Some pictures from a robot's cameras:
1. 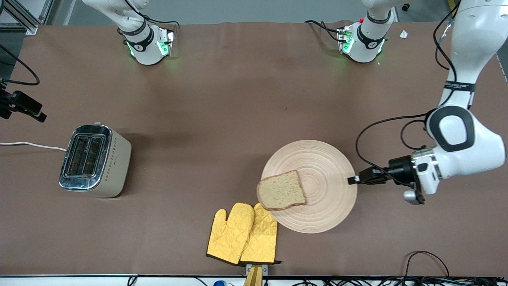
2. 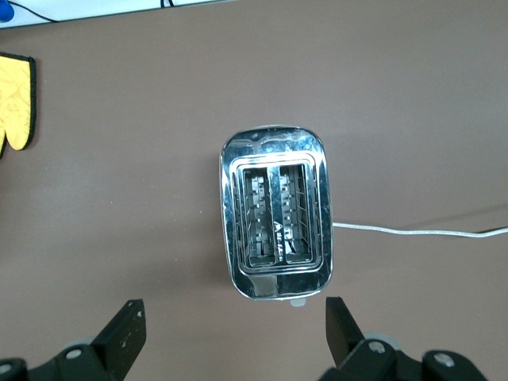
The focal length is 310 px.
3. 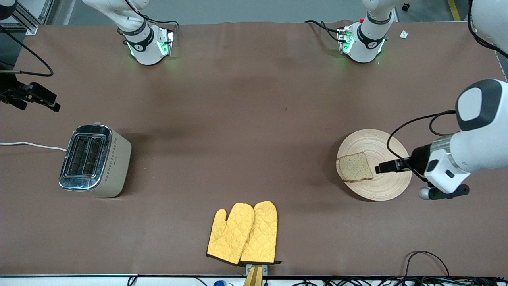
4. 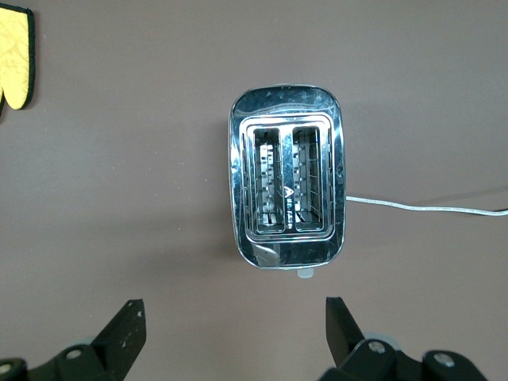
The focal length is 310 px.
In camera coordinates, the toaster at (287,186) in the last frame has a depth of 41 cm.
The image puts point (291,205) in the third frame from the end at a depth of 52 cm.
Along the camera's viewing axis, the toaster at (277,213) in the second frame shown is 44 cm out.
